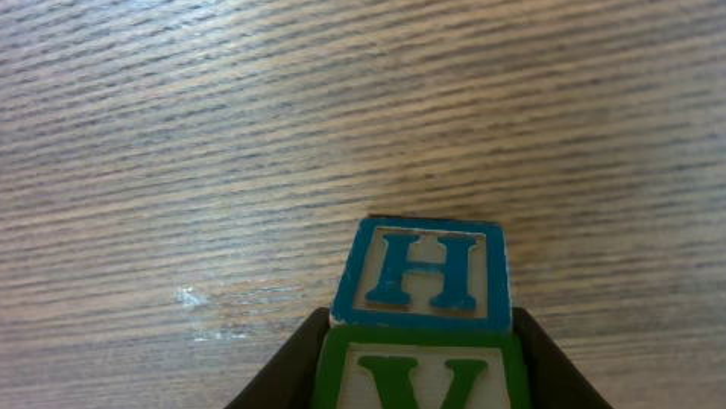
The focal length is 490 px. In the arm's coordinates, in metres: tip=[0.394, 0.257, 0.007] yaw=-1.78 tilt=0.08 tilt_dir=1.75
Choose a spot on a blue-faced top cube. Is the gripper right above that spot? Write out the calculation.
Blue-faced top cube: pixel (427, 275)
Where the gripper would land: (426, 268)
Offset right in the image ≈ 0.001 m
Offset up in the image ≈ 0.016 m
Image right, in the arm's axes = (cos(yaw), sin(yaw)) = (cos(-1.78), sin(-1.78)) = (-0.208, -0.978)
Image up, in the arm's axes = (-sin(yaw), cos(yaw)) = (0.978, -0.208)
Move = offset right × image right + offset up × image up = 0.001 × (-0.208, -0.978) + 0.016 × (0.978, -0.208) = (0.015, -0.004) m
New position = tip + move = (0.394, 0.257) + (0.015, -0.004) = (0.409, 0.253) m
Distance to move = √(0.015² + (-0.004)²) = 0.016 m
Lined up (within 0.02 m)? 0.016 < 0.02, so yes
